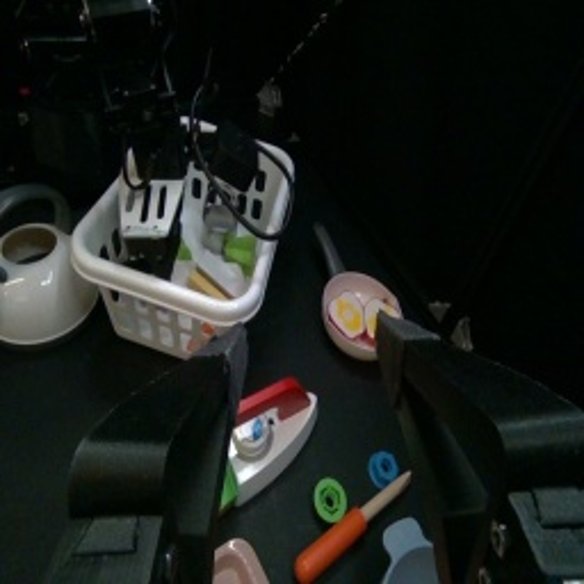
Query: Guess how far the point at (229, 507) is from the lens. Answer in a sentence.
Result: The point at (229, 507) has a depth from the camera of 33.6 centimetres.
Query: Please determine how far apart the point at (17, 325) and the point at (407, 149) are. Answer in a sentence.
Result: The actual distance between the point at (17, 325) and the point at (407, 149) is close to 55.1 centimetres.
Query: Tell which is farther away: the point at (7, 201) or the point at (85, 471). Answer in a sentence.
Result: Out of the point at (7, 201) and the point at (85, 471), the one further from the camera is the point at (7, 201).
